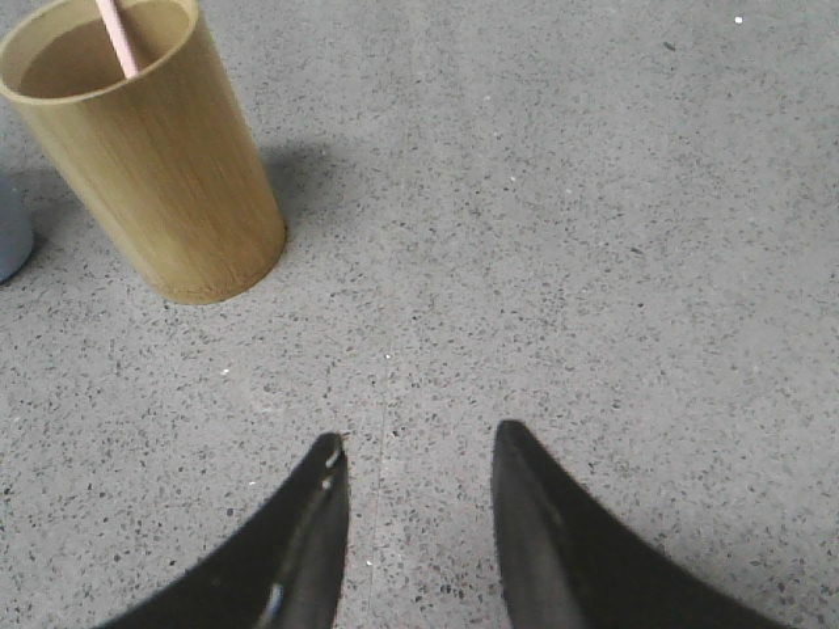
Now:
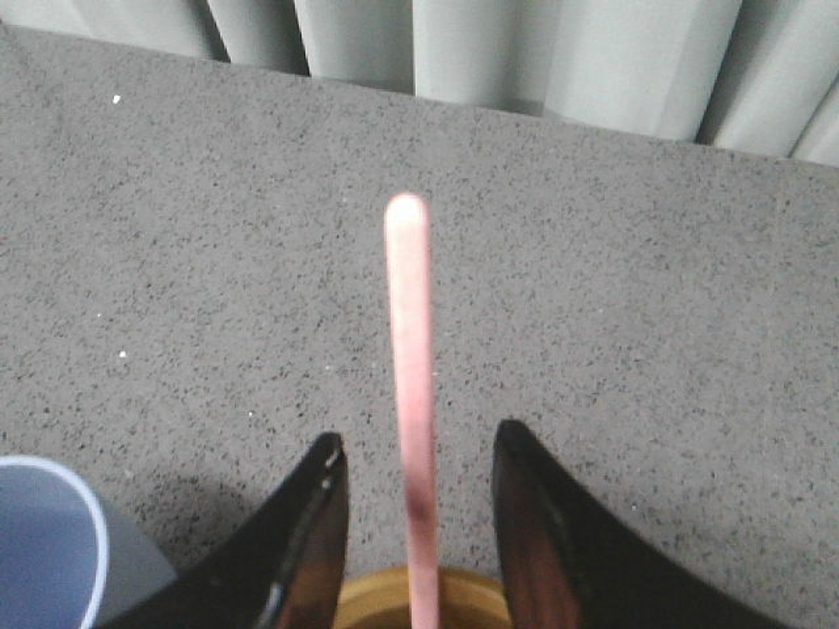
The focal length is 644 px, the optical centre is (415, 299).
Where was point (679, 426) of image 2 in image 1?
[359, 66]
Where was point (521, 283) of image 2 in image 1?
[249, 23]
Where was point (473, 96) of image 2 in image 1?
out of view
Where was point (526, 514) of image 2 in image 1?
on the gripper
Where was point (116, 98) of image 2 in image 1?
out of view
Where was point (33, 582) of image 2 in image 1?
out of view
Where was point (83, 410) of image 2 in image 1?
out of view
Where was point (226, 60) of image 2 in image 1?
out of view
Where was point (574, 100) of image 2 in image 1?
out of view
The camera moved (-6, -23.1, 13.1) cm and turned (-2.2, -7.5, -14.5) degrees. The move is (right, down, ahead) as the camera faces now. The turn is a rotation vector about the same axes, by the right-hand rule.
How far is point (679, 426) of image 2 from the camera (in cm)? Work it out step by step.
Match in image 1: (359, 66)
Lens distortion: small
Without the rotation = (359, 66) rotated by (2.2, 7.5, 14.5) degrees = (507, 41)
Shift in y = 41 - 426 = -385 px
Pixels from centre = 41 - 299 = -258 px
Depth = (focal length * move down - pixels from centre * move ahead) / shift = (644 * (-23.1) - (-258) * 13.1) / (-385) = (-14876.4 - (-3379.8)) / (-385) = -11496.6 / (-385) = 29.9 cm
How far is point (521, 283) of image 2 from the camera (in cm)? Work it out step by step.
Match in image 1: (249, 23)
Lens distortion: small
Without the rotation = (249, 23) rotated by (2.2, 7.5, 14.5) degrees = (410, -24)
Shift in y = -24 - 283 = -307 px
Pixels from centre = -24 - 299 = -323 px
Depth = (focal length * move down - pixels from centre * move ahead) / shift = (644 * (-23.1) - (-323) * 13.1) / (-307) = (-14876.4 - (-4231.3)) / (-307) = -10645.1 / (-307) = 34.7 cm
